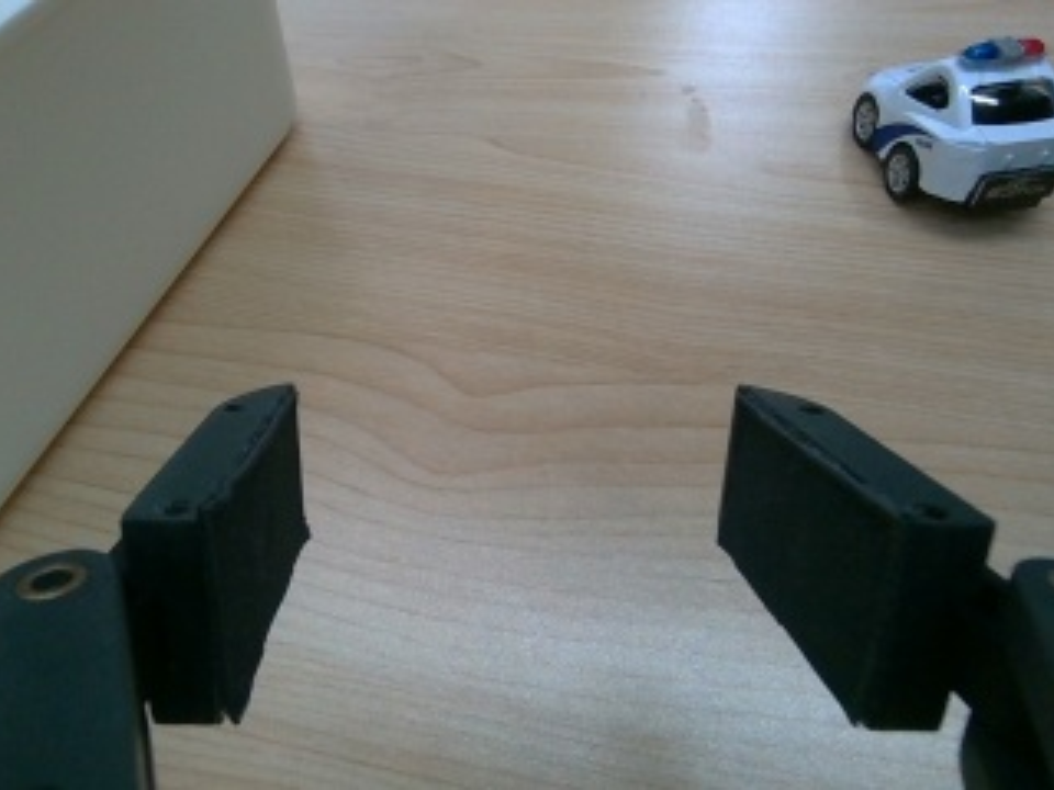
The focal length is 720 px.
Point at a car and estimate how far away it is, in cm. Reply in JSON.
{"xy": [976, 123], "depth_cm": 19.1}
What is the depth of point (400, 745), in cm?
14.0
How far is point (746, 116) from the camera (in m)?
0.25
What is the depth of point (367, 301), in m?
0.21
